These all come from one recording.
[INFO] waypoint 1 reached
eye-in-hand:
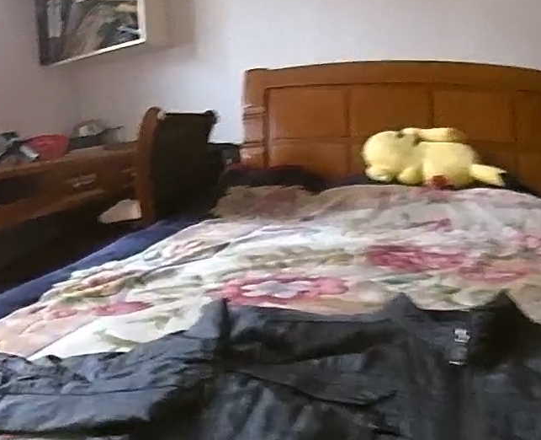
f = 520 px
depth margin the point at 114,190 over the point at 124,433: 158.1 centimetres.
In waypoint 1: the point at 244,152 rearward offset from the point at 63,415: 164.6 centimetres.
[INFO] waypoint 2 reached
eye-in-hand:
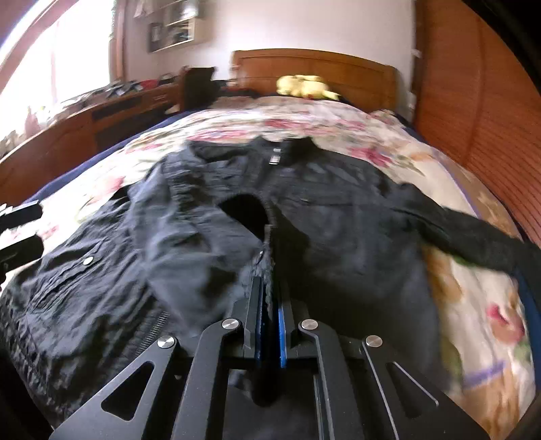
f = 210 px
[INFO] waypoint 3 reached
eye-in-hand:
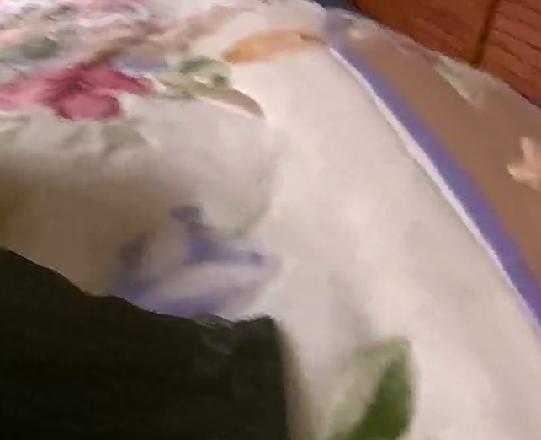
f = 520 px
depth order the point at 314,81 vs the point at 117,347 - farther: The point at 314,81.
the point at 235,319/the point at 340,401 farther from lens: The point at 235,319.
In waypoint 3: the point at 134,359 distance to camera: 17.2 centimetres.
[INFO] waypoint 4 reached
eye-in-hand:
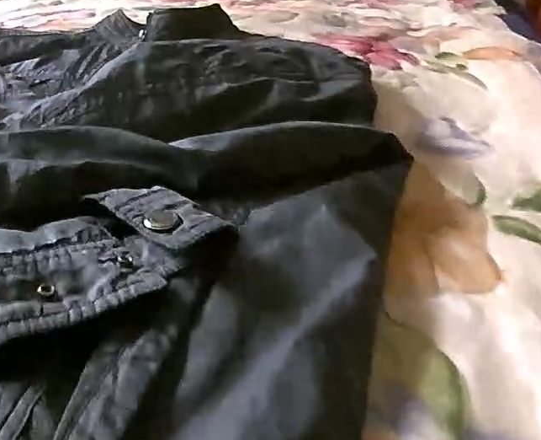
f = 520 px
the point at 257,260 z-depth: 23.3 centimetres.
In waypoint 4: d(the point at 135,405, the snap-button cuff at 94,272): 6.4 centimetres.
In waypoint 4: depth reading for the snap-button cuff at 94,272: 20.4 centimetres.
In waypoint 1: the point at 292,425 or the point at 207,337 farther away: The point at 207,337.
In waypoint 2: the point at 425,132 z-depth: 92.4 centimetres.
